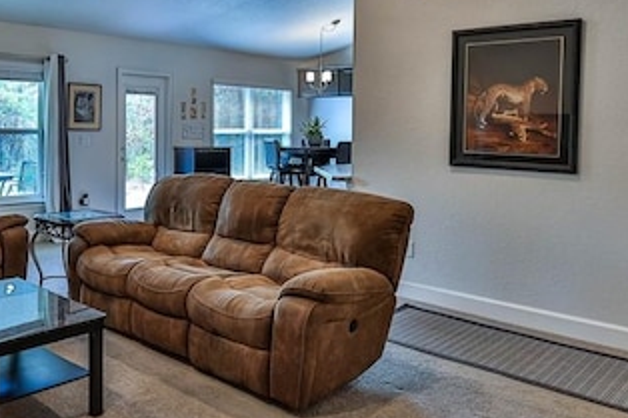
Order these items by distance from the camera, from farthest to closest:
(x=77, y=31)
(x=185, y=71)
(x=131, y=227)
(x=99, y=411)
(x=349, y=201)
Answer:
(x=185, y=71), (x=77, y=31), (x=131, y=227), (x=349, y=201), (x=99, y=411)

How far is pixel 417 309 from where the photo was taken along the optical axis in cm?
464

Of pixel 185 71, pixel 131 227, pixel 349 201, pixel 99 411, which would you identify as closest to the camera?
pixel 99 411

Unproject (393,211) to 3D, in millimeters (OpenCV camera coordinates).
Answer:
(400, -1, 3357)

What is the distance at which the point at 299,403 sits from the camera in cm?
284

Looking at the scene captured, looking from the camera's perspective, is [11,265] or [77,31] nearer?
[11,265]

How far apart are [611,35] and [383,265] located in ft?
6.68

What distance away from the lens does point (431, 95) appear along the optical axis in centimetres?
455

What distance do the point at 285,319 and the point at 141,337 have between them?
3.80 ft

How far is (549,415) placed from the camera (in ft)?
10.1

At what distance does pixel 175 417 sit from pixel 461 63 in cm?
300

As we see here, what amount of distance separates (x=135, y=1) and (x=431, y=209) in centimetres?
362

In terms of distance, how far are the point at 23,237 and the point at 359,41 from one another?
2963 mm

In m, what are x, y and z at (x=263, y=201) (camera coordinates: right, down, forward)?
(-0.34, -0.06, 3.87)

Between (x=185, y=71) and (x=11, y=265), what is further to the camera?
(x=185, y=71)

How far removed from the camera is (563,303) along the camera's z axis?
421cm

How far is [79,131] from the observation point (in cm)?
664

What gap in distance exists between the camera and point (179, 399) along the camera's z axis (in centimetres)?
296

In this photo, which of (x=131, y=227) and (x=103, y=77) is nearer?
(x=131, y=227)

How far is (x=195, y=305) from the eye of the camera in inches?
126

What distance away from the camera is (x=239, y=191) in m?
4.01

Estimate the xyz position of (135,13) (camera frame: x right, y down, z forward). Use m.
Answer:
(-1.93, -2.10, 6.23)

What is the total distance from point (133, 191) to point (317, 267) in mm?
4720
